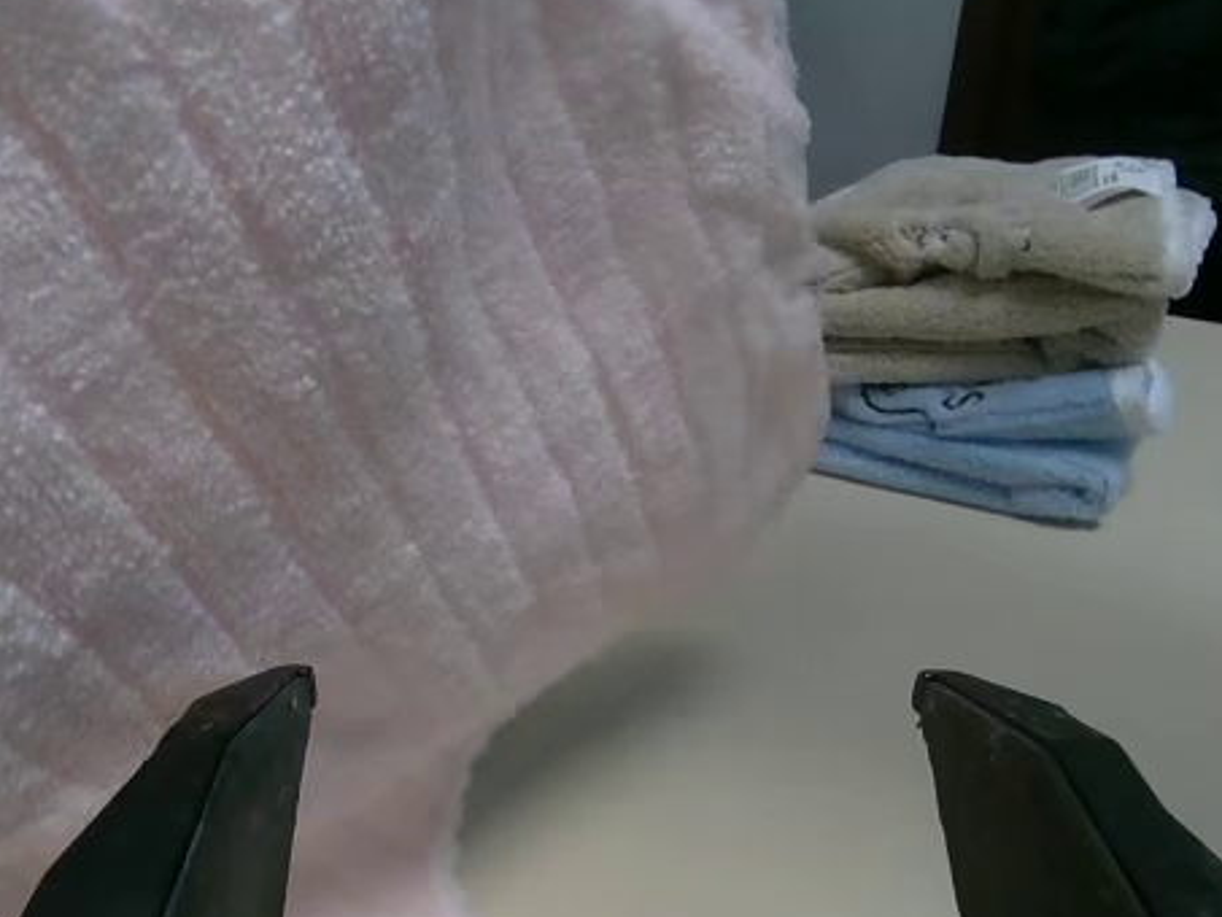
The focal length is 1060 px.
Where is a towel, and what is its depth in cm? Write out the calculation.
Position in the image: (1034, 451)
Edges: (991, 383), (1001, 515)
Apparent size = √((1001 - 991)² + (515 - 383)²) = 132 px
True size ≈ 4.7 cm
Depth = focal length × true size / apparent size = 1060 × 4.7 / 132 = 37.7 cm
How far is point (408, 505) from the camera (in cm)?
18.4
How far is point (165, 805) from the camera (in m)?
0.08
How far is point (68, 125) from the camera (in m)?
0.13
